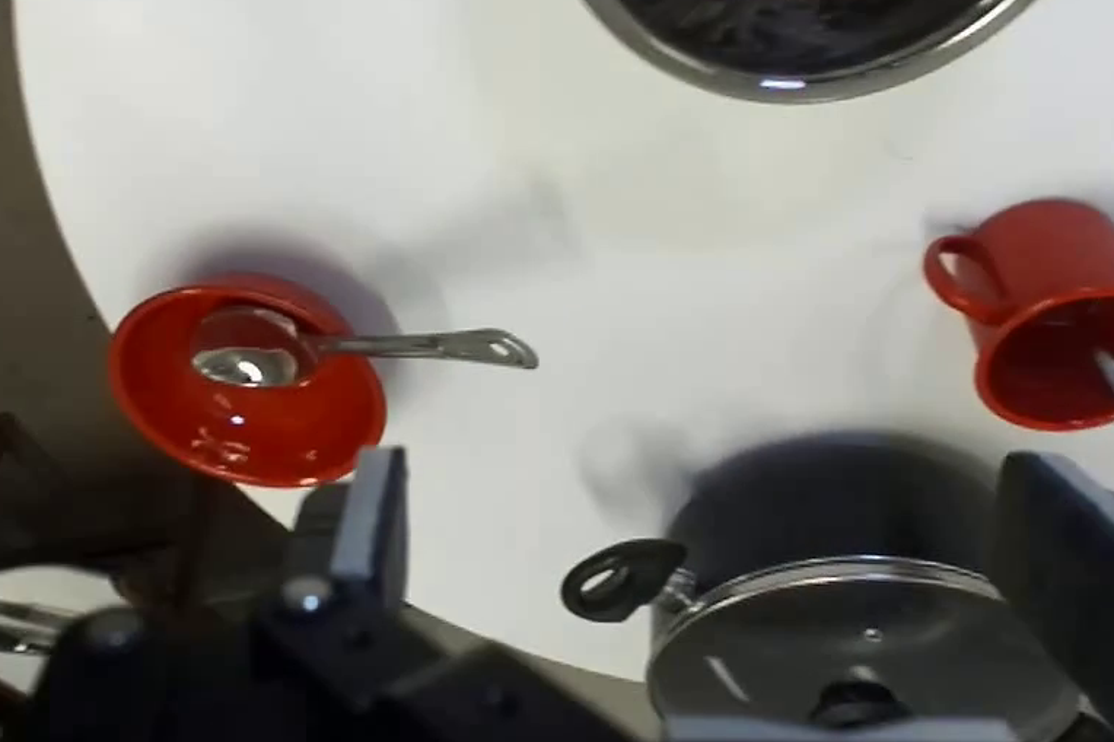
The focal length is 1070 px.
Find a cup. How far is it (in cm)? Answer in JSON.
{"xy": [1063, 255], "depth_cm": 47.6}
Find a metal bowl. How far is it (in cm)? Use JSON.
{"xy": [785, 88], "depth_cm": 43.9}
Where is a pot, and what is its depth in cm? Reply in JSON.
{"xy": [830, 508], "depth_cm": 58.7}
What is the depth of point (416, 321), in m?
0.648
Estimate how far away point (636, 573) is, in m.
0.617
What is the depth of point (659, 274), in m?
0.599
